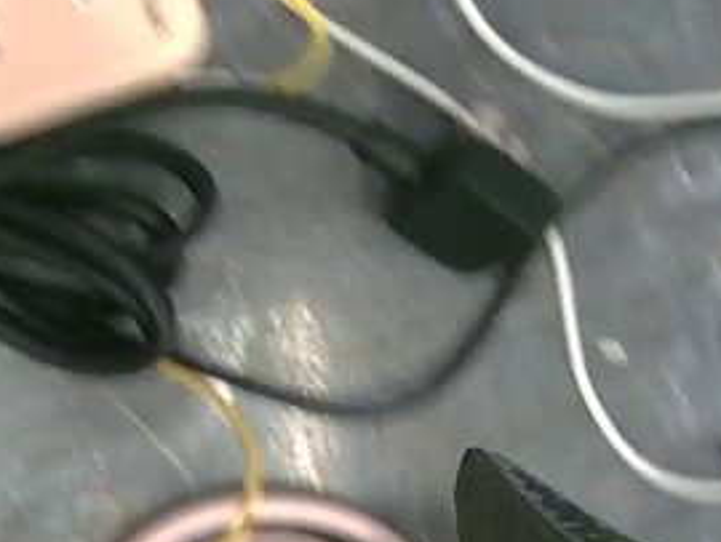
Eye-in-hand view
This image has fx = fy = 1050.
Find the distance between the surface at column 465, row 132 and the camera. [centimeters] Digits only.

30.1

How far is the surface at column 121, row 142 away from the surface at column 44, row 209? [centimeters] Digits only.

2.9

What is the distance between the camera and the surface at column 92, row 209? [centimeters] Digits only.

25.0

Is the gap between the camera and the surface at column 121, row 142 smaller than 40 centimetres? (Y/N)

Y

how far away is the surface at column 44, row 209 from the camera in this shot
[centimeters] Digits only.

23.9

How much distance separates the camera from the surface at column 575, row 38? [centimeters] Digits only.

30.8

